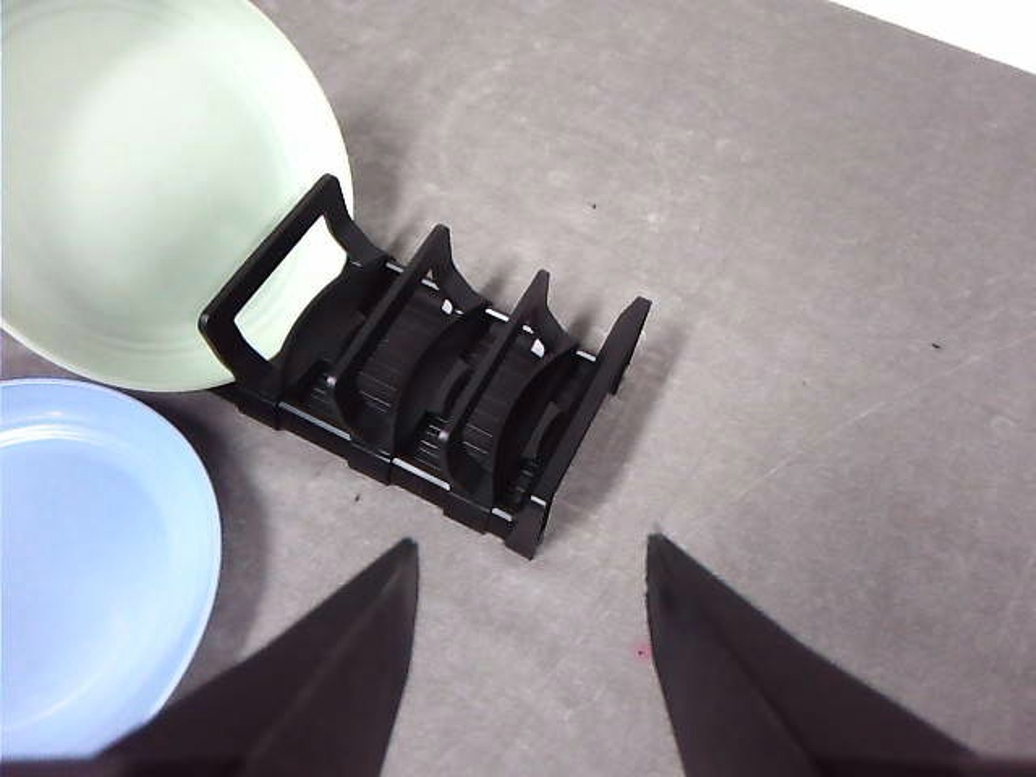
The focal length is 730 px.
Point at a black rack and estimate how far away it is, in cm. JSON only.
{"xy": [462, 403], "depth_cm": 31.6}
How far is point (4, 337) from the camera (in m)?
0.40
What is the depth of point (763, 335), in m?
0.44
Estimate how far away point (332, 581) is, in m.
0.35
